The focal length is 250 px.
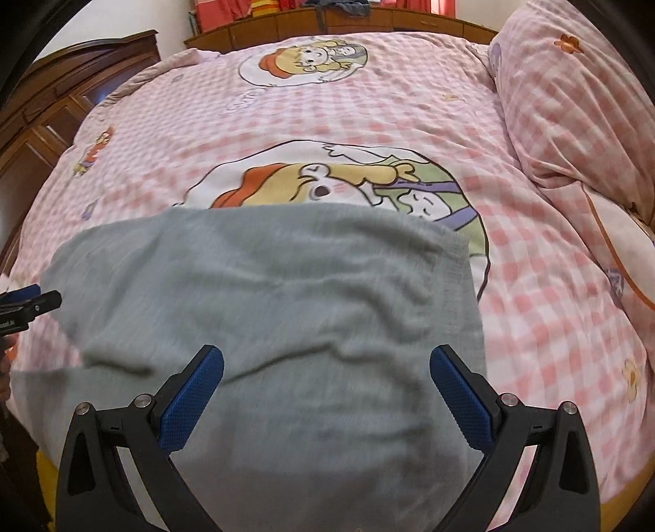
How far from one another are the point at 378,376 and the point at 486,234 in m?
0.161

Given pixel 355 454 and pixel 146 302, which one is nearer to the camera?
pixel 355 454

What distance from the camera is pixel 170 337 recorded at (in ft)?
0.555

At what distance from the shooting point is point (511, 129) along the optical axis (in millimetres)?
261

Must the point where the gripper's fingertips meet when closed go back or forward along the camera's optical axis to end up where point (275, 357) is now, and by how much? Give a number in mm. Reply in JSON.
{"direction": "forward", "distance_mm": 30}

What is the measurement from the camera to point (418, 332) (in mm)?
149

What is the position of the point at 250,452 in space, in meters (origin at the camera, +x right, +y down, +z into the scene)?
(-0.047, 0.108, 0.121)

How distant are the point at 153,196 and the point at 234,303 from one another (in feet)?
0.775

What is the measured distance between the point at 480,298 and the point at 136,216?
1.327ft

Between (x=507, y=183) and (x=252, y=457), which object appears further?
(x=507, y=183)

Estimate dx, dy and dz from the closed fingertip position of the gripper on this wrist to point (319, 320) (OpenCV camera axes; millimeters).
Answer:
(-7, -6, 42)

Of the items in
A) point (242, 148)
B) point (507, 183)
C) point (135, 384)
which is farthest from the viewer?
point (242, 148)

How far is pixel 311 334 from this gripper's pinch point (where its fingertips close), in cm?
3.8

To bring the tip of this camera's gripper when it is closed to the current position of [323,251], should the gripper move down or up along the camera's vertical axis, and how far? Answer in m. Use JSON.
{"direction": "up", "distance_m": 0.055}

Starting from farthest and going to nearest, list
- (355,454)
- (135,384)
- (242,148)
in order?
(242,148)
(135,384)
(355,454)

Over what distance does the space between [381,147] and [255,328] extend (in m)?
0.241

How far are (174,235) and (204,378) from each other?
0.205 meters

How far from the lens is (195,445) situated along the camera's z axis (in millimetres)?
120

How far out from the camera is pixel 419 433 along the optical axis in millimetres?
116

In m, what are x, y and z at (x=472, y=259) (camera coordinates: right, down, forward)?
(0.120, -0.013, 0.186)

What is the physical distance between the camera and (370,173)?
0.799 ft

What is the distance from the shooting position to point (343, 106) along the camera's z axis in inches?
13.95

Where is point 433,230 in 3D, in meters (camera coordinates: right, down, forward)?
(0.084, -0.036, 0.187)

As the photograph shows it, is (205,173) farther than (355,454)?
Yes

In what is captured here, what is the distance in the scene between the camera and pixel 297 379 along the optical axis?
0.150 metres

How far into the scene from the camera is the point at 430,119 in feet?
1.008

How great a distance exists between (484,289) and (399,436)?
0.411 feet
